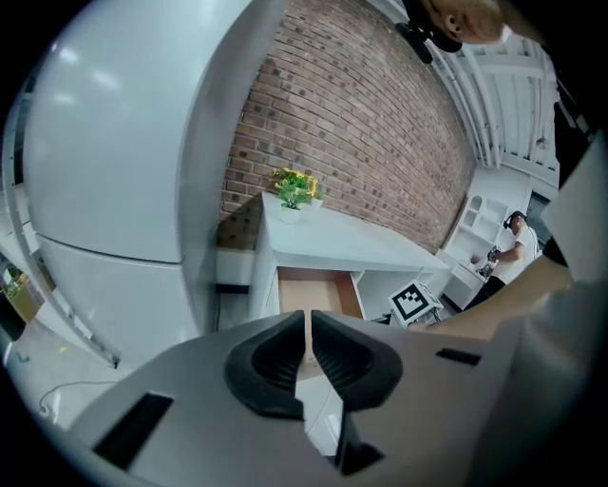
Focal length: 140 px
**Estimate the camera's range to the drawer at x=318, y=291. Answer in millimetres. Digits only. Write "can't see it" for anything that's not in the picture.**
516

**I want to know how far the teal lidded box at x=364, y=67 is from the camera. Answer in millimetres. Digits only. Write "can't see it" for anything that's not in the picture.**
can't see it

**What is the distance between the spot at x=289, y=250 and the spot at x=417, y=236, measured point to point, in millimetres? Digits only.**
1889

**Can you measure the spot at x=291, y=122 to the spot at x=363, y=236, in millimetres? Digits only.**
670

